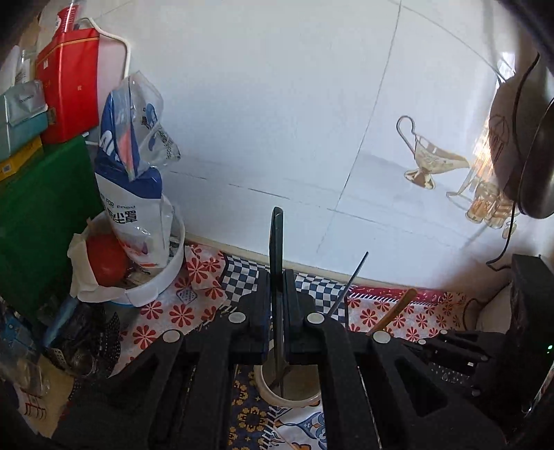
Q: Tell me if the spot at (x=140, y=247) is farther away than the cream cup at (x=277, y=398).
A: yes
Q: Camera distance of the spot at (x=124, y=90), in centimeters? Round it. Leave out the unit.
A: 13
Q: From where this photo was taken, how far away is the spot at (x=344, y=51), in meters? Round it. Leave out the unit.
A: 0.16
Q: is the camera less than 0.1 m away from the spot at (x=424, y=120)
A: no
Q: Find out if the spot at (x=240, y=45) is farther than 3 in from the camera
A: yes
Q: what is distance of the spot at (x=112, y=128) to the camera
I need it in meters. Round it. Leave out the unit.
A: 0.14
